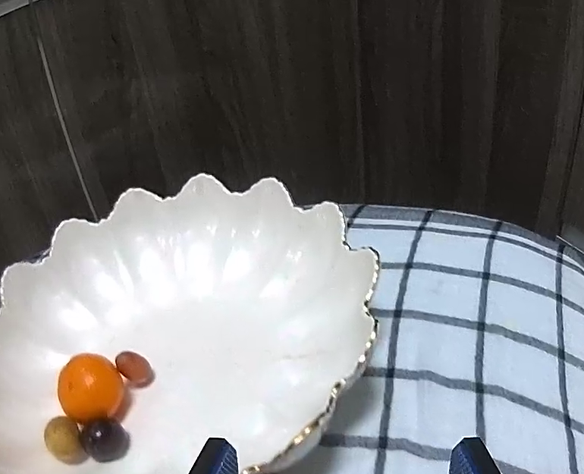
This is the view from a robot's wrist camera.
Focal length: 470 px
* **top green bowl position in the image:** not found
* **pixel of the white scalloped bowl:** column 215, row 252
